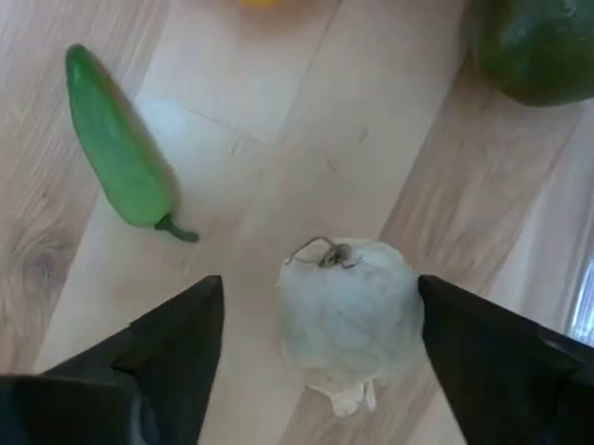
In a frame centered on the white garlic bulb located at 352,314 with image x pointing right, is the x coordinate of the small green chili located at 119,156 negative or positive?

negative

Which side of the frame, right or left, would you cut away to lose the small green chili located at 119,156 while keeping the white garlic bulb located at 352,314?

left

